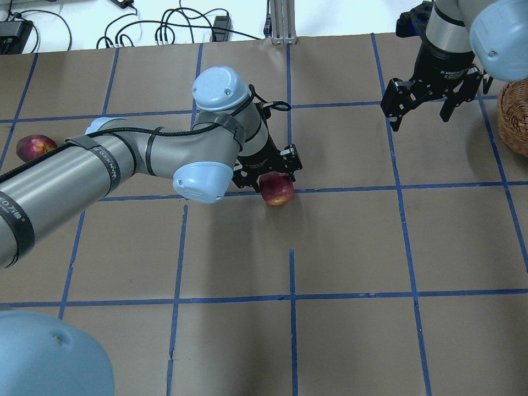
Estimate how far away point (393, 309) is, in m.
0.77
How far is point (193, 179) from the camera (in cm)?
51.9
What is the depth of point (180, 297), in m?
0.80
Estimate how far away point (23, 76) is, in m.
1.08
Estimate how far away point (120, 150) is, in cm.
51.4
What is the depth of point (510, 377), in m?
0.71
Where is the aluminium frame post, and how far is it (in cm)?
(282, 12), 97.2 cm
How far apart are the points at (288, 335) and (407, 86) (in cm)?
51.0
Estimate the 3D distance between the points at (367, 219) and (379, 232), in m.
0.04
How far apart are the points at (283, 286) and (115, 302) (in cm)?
35.5
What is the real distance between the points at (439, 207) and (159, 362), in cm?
67.1
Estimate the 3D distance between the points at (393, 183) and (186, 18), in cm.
86.5
